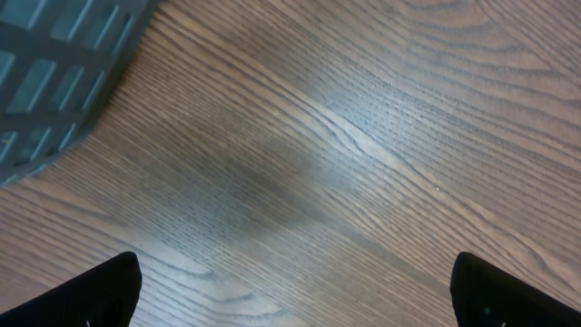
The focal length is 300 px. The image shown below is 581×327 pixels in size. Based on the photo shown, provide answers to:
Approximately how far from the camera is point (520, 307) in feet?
0.216

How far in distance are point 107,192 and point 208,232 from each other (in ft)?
0.275

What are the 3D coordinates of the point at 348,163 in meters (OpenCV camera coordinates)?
(0.045, 0.000, 0.236)

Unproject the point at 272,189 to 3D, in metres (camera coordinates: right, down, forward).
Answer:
(-0.015, 0.020, 0.235)

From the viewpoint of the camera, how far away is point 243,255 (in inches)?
9.52

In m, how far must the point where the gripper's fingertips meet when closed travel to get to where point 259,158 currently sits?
0.143

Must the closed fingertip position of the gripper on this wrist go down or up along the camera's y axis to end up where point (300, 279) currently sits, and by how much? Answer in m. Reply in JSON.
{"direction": "down", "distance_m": 0.063}

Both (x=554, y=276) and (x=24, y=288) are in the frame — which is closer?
(x=24, y=288)

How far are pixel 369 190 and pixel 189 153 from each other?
0.146 metres

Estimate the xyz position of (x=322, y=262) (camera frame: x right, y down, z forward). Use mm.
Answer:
(26, 82, 247)

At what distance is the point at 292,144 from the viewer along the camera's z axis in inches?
9.10

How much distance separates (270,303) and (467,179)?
19.5 centimetres

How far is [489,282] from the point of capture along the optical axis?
0.248 feet

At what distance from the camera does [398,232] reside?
24.7cm

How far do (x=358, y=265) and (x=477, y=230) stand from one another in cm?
10.7

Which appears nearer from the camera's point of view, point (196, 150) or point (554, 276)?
point (196, 150)

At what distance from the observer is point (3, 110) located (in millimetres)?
143

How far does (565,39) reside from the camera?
23.0cm

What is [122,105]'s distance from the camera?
22.0 centimetres

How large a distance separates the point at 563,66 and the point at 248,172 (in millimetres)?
265

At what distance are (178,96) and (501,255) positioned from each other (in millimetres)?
301

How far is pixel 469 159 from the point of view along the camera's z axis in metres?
0.241

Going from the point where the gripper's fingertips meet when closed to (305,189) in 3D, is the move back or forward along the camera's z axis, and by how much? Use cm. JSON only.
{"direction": "forward", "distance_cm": 14.2}

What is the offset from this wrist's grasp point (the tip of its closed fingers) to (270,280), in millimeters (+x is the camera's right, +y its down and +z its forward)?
(-18, 63, 151)

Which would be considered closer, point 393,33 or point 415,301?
point 393,33
